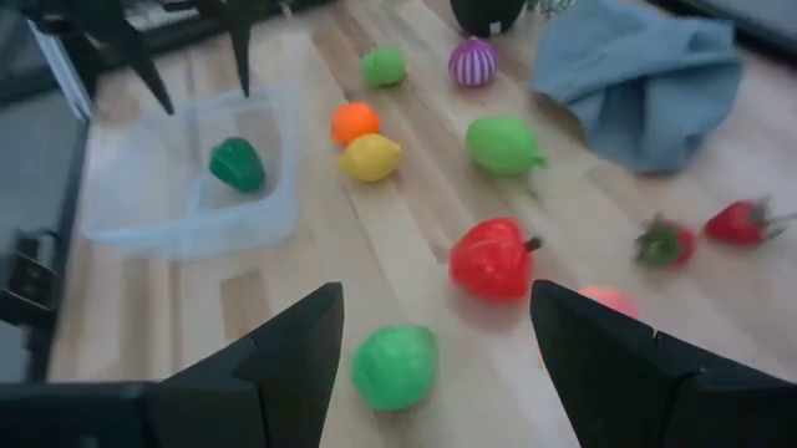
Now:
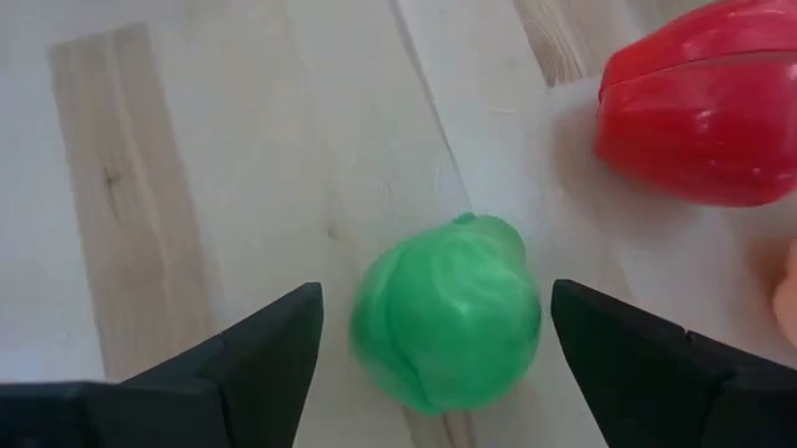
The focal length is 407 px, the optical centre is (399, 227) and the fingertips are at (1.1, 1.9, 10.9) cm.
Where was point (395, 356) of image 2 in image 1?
[367, 378]
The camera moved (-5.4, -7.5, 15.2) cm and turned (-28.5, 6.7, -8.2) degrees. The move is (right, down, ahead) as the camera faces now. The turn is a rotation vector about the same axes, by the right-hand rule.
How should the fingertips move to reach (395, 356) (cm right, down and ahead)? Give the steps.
Match in image 1: (367, 378)
Lens distortion: small
Corrected for the turn = (367, 378) rotated by (28.5, -6.7, 8.2) degrees = (314, 161)
Parallax in y = 161 - 356 = -195 px
Pixels from centre = 161 - 227 = -66 px
Depth = (focal length × move down - pixels from centre × move ahead) / parallax = (407 × (-7.5) - (-66) × 15.2) / (-195) = (-3052.5 - (-1003.2)) / (-195) = -2049.3 / (-195) = 10.5 cm
Right of the camera = (x - centre x) × depth / focal length = (395 - 399) × 10.5 / 407 = -0.1 cm
Down from the camera = (y - centre y) × depth / focal length = (356 - 227) × 10.5 / 407 = 3.3 cm
From the fingertips = (right, down, depth) - fingertips = (-0.1, 3.3, 10.5) - (1.1, 1.9, 10.9) = (-1.2, 1.4, -0.4) cm
Between the fingers? maybe
